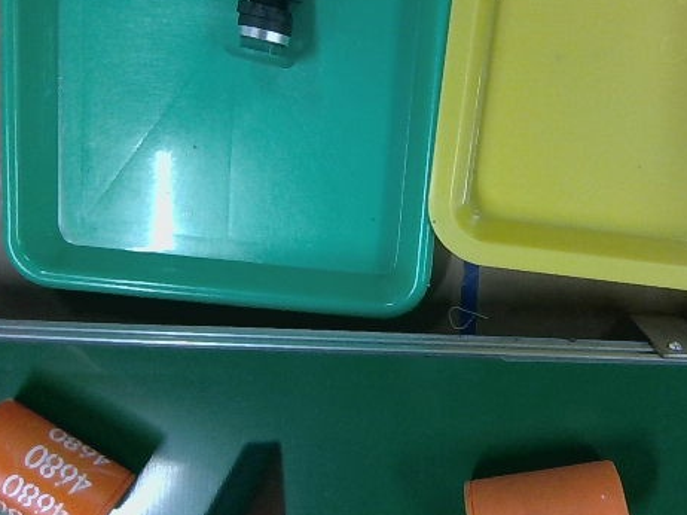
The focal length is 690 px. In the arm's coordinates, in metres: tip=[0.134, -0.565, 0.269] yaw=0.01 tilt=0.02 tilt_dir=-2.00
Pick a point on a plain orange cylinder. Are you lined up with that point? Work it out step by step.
Plain orange cylinder: pixel (564, 512)
Where the gripper would land: (464, 256)
Gap right in the picture ~ 0.049 m
Gap up in the picture ~ -0.123 m
Picture right, in the arm's axes = (cos(yaw), sin(yaw)) = (cos(0.01), sin(0.01)) = (1.000, 0.010)
Picture up, in the arm's axes = (-sin(yaw), cos(yaw)) = (-0.010, 1.000)
Move = gap right * picture right + gap up * picture up = 0.049 * (1.000, 0.010) + (-0.123) * (-0.010, 1.000) = (0.050, -0.123) m
Goal = tip + move = (0.134, -0.565) + (0.050, -0.123) = (0.184, -0.688) m
Length of the move = sqrt(0.050**2 + (-0.123)**2) = 0.133 m
Lined up (within 0.02 m)? 0.133 >= 0.02, so no
